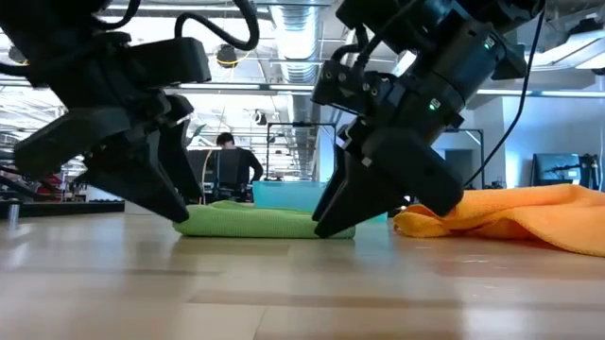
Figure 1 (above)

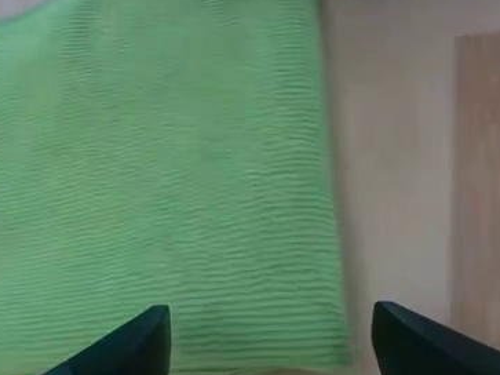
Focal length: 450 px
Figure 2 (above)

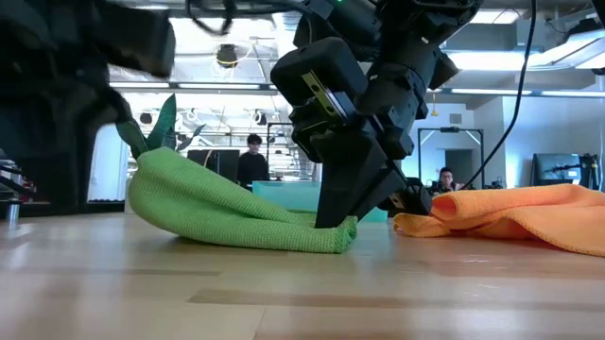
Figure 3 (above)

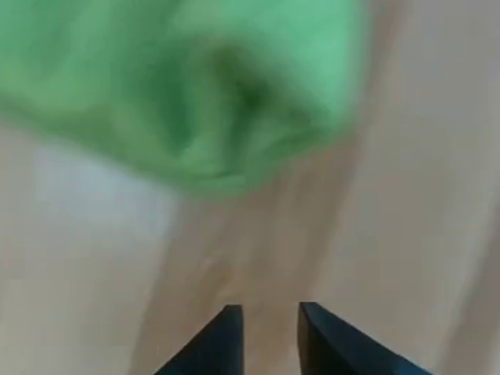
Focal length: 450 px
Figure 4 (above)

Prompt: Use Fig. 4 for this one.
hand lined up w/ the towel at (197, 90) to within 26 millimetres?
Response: No

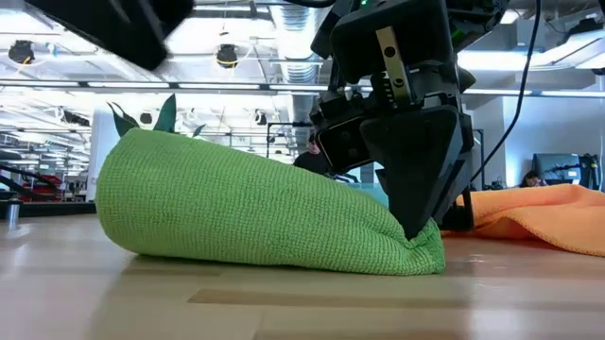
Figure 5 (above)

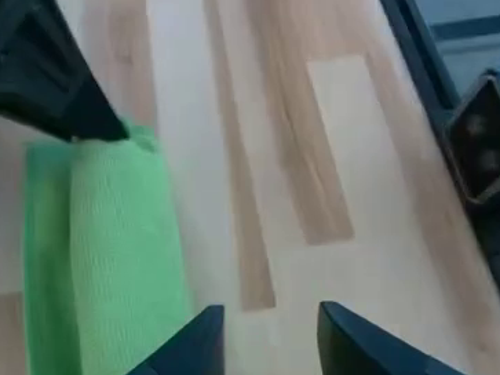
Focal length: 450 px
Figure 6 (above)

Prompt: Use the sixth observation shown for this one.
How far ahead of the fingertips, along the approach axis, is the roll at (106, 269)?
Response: 79 millimetres

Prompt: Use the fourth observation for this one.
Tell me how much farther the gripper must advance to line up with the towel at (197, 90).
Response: 38 millimetres

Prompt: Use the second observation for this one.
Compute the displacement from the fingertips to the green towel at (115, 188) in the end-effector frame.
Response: 50 millimetres to the left, 20 millimetres up, 60 millimetres forward

